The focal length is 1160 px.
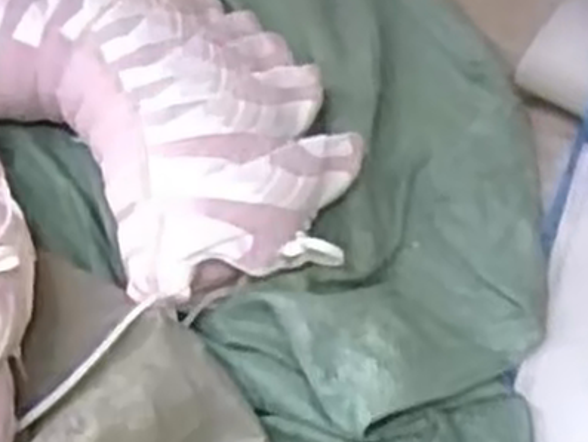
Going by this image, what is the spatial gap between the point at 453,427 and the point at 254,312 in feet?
0.547

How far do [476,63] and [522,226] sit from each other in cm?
20.0

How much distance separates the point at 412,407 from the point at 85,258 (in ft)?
0.940

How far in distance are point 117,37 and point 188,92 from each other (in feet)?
0.273

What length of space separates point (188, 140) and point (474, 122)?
272 millimetres

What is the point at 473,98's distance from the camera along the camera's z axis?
1044 millimetres

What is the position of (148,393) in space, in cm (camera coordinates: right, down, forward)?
(-10.1, 12.0, 79.9)

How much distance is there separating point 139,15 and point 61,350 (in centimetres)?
29.4

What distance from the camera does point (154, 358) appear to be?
0.811m

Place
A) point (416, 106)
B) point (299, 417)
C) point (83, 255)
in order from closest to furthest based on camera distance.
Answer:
1. point (299, 417)
2. point (83, 255)
3. point (416, 106)

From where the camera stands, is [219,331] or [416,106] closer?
[219,331]

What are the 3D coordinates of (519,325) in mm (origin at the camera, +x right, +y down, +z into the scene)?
(171, 80, 894)

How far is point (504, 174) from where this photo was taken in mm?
980

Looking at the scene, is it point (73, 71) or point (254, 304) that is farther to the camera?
point (73, 71)

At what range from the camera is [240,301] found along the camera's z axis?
2.829 feet

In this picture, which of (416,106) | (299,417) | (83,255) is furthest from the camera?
(416,106)

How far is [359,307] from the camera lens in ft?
2.854

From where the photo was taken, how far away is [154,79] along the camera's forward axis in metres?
0.930

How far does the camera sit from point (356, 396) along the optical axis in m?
0.826

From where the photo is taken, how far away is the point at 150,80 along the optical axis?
36.54 inches

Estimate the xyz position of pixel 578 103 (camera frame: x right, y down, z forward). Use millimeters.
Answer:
(236, -98, 984)

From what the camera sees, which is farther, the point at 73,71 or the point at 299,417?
the point at 73,71

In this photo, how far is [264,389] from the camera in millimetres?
854
